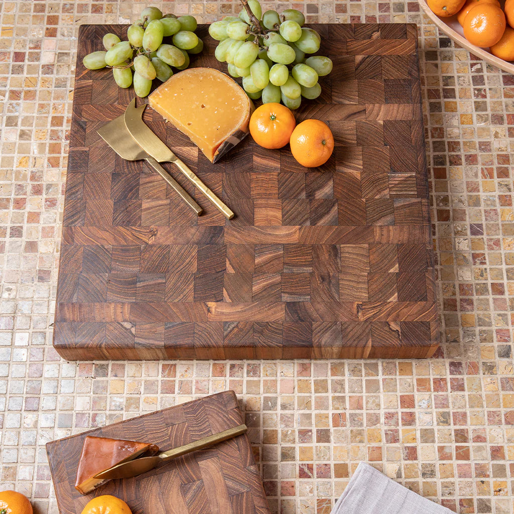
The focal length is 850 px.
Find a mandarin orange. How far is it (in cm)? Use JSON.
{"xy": [312, 143], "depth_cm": 103.4}
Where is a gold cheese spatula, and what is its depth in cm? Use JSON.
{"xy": [167, 455], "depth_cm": 100.9}
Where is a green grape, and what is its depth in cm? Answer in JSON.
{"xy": [153, 35], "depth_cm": 106.4}
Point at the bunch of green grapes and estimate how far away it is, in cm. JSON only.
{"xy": [148, 50], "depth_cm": 107.3}
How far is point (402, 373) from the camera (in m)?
1.079
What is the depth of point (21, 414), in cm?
106.8
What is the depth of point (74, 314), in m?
1.050
